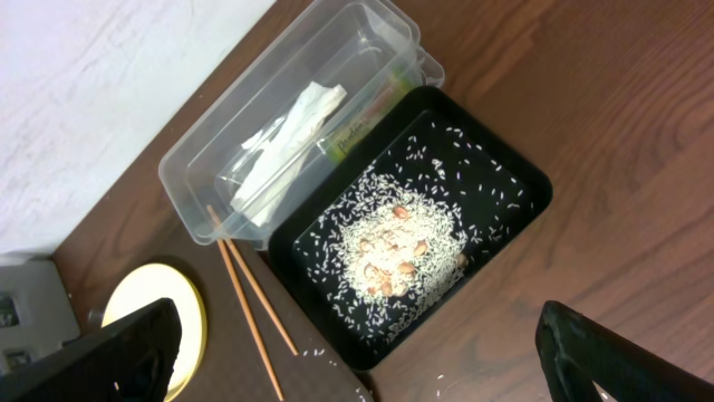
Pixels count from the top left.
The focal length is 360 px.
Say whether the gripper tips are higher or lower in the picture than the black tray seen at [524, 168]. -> lower
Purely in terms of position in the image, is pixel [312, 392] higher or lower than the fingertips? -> lower
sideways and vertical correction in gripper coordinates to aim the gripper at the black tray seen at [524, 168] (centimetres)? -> right by 17.3 centimetres; down by 5.3 centimetres
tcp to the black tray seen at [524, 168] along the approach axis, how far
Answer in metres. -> about 0.278 metres
